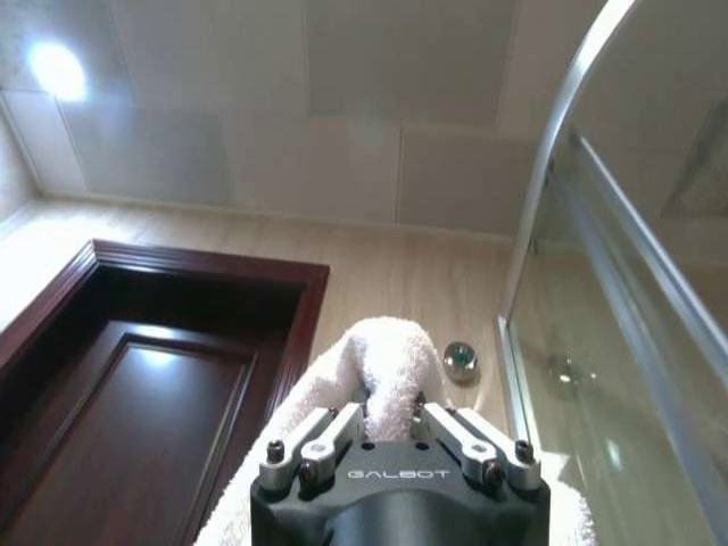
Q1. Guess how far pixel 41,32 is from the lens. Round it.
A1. Around 119 centimetres

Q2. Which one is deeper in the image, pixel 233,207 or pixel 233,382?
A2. Pixel 233,207

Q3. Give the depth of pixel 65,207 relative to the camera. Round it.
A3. Around 143 centimetres

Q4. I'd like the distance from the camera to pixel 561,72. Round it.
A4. Around 108 centimetres

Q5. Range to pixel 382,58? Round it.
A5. Around 114 centimetres

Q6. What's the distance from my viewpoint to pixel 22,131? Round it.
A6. Around 137 centimetres

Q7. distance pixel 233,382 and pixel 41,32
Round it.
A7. Around 107 centimetres

